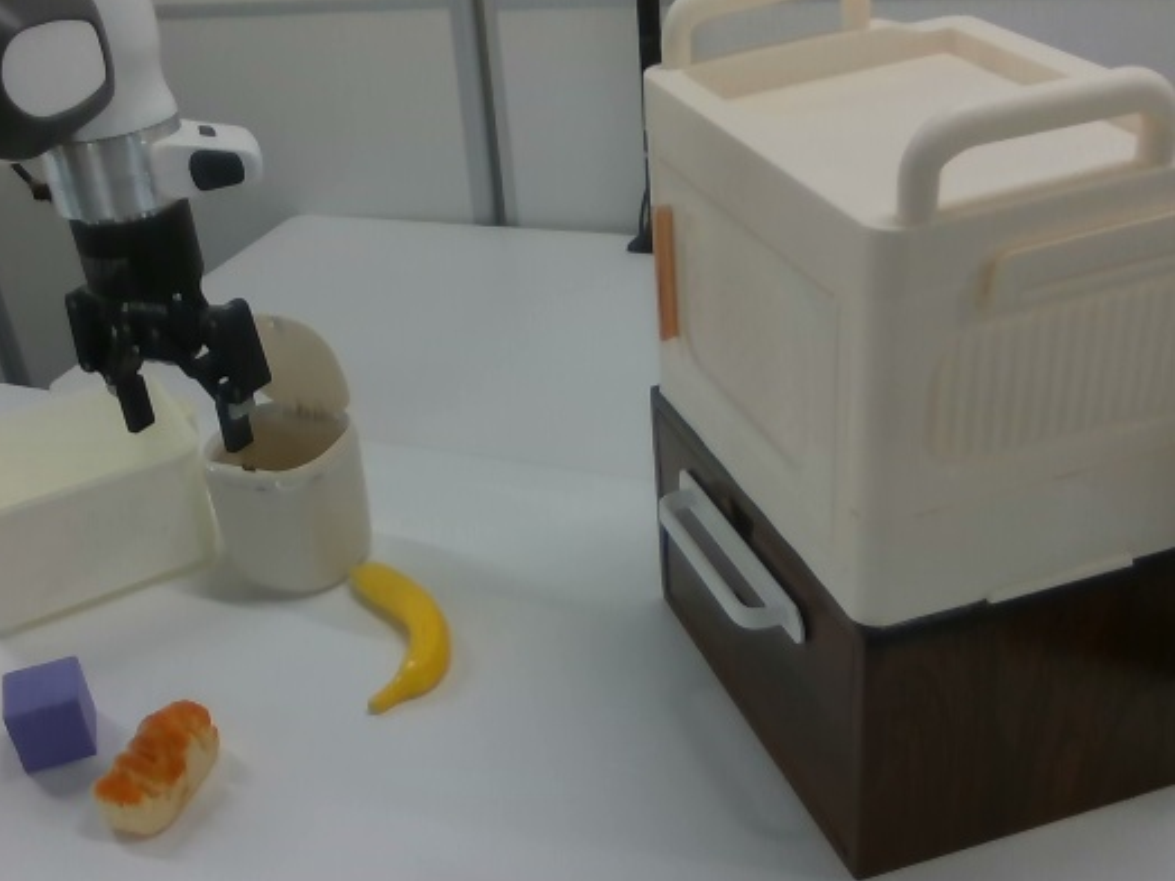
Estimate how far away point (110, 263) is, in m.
0.840
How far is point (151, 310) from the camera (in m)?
0.880
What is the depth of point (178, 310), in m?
0.866
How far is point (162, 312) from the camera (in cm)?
87.5
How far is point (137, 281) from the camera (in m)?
0.845
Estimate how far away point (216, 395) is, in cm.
88.5
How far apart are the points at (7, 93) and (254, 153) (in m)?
0.167
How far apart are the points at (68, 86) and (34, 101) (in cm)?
2.4
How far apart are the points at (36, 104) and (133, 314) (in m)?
0.192
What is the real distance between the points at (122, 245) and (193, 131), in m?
0.083
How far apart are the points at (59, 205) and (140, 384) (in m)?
0.158
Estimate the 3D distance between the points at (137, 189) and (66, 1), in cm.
11.7
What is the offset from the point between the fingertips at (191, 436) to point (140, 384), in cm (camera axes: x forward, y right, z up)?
1.1, -3.8, 3.7
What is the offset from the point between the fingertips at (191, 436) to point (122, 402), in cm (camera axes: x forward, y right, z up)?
0.4, -4.9, 2.4
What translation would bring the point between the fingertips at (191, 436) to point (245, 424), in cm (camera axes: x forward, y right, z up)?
-3.9, 4.3, 0.5
